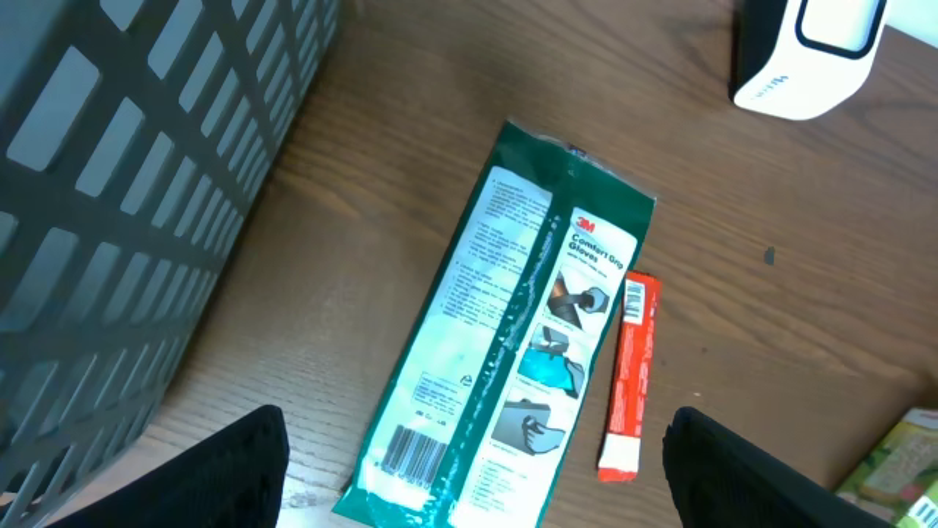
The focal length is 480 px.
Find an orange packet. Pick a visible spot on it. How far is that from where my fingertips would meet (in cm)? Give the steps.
Where the fingertips would meet: at (467, 433), depth ≈ 9.5 cm
Orange packet: at (642, 286), depth ≈ 37.3 cm
Ahead = object depth − fingertip depth = 37.3 − 9.5 = 27.8 cm
Right of the fingertips ≈ 13.5 cm
Down from the fingertips ≈ -1.6 cm
Total distance = √(ahead² + right² + down²) = √(27.8² + 13.5² + (-1.6)²) = 30.9 cm
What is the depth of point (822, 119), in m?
0.439
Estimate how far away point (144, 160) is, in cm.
13.6
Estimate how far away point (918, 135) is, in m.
0.460
